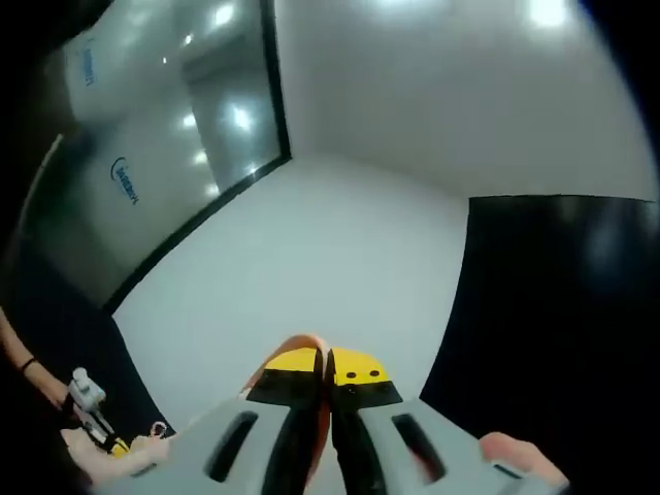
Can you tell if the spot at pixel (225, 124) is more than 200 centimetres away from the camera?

Nope.

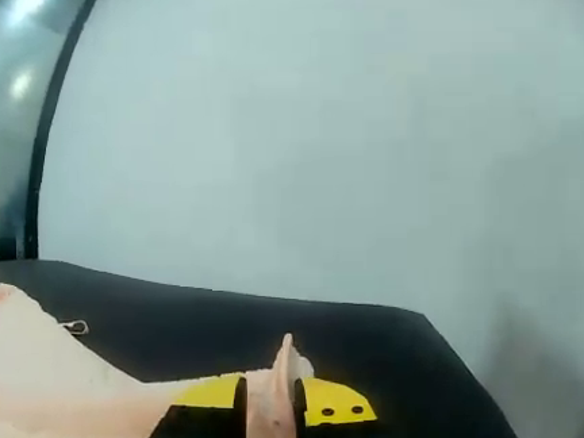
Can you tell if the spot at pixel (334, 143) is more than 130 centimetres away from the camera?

Nope.

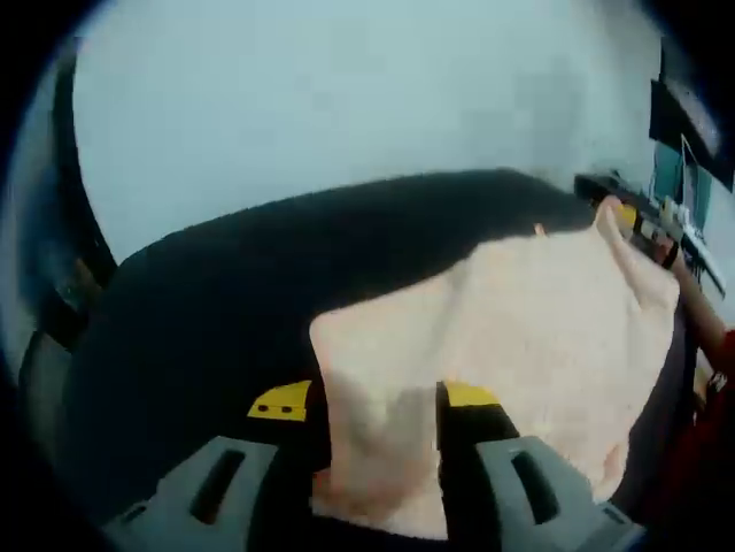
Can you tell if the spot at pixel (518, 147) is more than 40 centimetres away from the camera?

Yep.

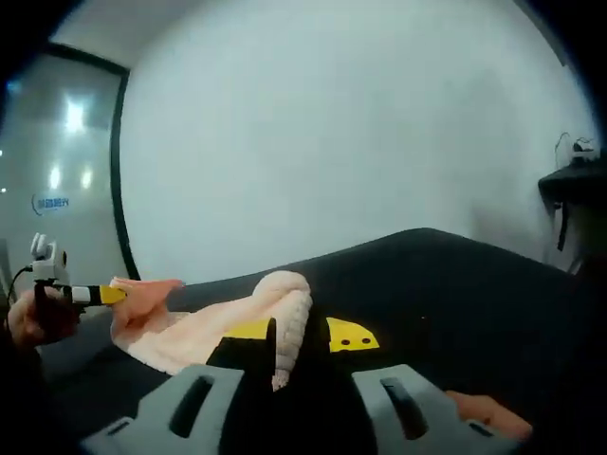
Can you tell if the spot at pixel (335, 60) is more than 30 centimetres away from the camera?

Yep.

